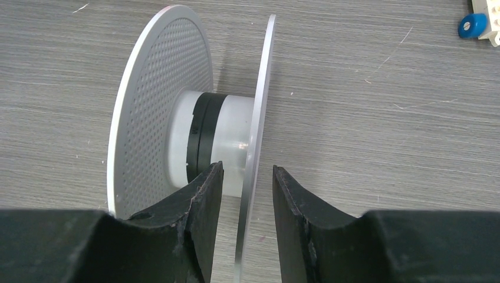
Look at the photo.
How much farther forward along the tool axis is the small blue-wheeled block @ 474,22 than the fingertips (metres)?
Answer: ~0.220 m
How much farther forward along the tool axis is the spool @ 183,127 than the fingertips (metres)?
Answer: ~0.037 m
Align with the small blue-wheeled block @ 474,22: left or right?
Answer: Right
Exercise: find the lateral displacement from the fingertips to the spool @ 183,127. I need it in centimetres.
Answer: Left: 4.4 cm
